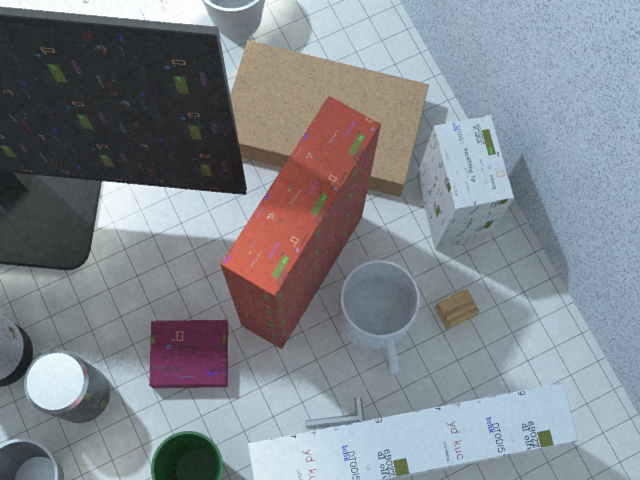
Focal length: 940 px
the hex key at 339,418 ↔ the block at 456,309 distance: 18.3 centimeters
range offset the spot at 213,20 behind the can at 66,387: 21.0 centimeters
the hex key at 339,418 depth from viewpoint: 107.5 centimeters
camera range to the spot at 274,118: 113.0 centimeters
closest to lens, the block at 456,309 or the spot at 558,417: the spot at 558,417
